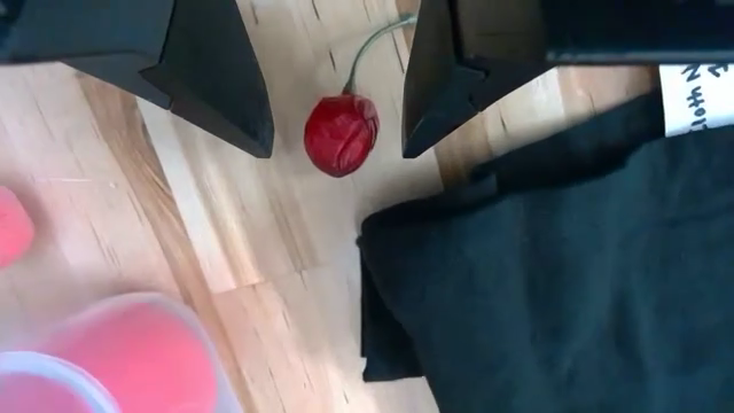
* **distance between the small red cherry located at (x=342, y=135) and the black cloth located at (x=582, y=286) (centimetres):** 8.5
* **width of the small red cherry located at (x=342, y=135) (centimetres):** 2.1
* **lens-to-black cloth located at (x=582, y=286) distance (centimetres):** 11.1
